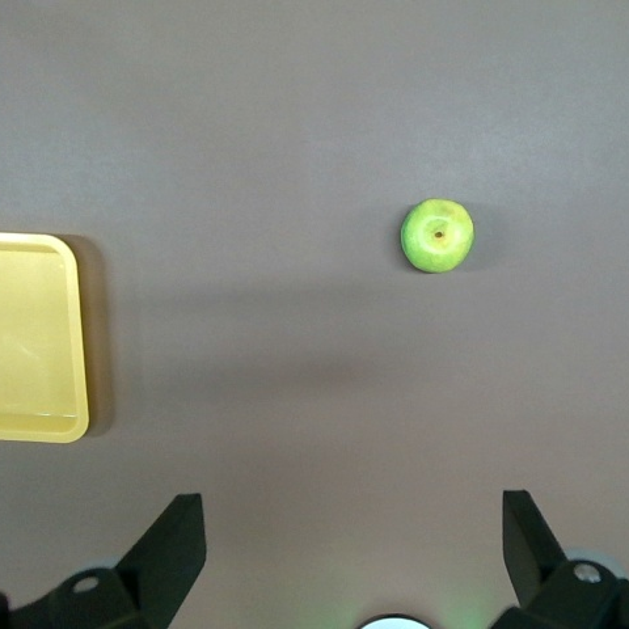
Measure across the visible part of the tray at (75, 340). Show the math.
Actual span ≈ 26.6 cm
Edge pixels: (27, 233), (27, 440)
Apparent span = 440 - 233 = 207 px
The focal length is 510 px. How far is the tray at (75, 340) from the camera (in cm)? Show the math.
Distance = focal length · actual span / apparent span = 510 · 26.6 / 207 = 65.5 cm
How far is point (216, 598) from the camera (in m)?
0.719
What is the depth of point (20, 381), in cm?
65.4
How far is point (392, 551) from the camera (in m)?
0.689
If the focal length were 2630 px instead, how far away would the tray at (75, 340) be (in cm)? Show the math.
Distance = focal length · actual span / apparent span = 2630 · 26.6 / 207 = 338.0 cm
